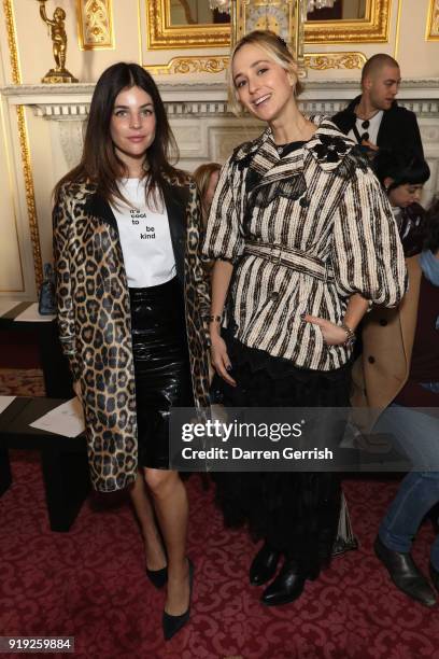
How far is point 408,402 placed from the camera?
2.13m

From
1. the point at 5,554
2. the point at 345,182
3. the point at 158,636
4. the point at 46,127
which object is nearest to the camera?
the point at 345,182

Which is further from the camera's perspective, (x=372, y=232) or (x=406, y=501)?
(x=406, y=501)

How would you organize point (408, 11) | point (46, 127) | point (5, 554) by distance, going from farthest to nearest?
1. point (46, 127)
2. point (408, 11)
3. point (5, 554)

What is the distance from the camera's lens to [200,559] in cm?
238

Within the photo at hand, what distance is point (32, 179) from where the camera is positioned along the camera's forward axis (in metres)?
5.19

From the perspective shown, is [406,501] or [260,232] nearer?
[260,232]

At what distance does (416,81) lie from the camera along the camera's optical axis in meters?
4.27

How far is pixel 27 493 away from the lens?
9.27 ft

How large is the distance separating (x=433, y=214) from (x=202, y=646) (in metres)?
1.69

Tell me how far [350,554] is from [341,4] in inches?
153

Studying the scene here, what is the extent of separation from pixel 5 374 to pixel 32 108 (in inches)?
92.9

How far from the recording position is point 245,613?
2111 mm

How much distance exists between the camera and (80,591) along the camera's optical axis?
2.22 metres

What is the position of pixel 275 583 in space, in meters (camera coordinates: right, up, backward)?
(0.21, -0.94, -2.16)

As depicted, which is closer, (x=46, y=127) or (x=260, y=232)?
(x=260, y=232)

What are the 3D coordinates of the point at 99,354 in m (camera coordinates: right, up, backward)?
(-0.37, -0.08, -1.79)

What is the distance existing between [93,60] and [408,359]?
3.96 metres

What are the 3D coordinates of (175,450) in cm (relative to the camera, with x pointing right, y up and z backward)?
(-15, -41, -196)

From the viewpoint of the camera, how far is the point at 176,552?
2031mm

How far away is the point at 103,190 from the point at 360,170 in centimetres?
77

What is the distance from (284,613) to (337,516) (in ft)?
1.38

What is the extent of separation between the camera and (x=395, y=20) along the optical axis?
434cm
